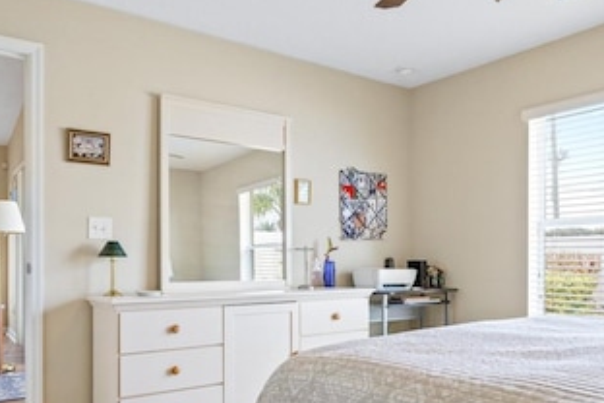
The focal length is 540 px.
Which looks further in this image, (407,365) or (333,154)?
(333,154)

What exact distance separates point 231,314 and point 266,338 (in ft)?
0.94

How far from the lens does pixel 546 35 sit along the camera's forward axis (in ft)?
11.9

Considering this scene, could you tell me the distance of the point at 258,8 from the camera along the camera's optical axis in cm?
326

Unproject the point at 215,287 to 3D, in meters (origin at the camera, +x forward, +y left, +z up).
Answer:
(3.50, 0.56, -0.57)

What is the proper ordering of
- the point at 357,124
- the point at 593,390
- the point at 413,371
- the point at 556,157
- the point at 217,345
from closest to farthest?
1. the point at 593,390
2. the point at 413,371
3. the point at 217,345
4. the point at 556,157
5. the point at 357,124

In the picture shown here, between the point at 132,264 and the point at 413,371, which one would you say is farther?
the point at 132,264

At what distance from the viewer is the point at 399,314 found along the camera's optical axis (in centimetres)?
422

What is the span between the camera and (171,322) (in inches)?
112

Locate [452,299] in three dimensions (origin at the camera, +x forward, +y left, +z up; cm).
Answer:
(420, -117, -78)

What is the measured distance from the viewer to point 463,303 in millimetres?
4112

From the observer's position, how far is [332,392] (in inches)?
49.5

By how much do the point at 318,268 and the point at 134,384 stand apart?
1.72 metres

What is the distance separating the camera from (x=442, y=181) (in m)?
4.39

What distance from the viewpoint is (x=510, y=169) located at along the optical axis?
12.8 feet

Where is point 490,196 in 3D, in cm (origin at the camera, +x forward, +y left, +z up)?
(401, -139, 2)

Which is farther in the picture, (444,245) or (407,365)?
(444,245)

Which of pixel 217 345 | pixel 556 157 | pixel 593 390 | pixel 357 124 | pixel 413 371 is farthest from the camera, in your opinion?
pixel 357 124

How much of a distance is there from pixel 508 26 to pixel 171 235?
2464 mm

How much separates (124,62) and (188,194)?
865 millimetres

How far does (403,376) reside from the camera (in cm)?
118

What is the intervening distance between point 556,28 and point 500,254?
1522mm

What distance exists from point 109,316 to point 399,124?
9.53 feet
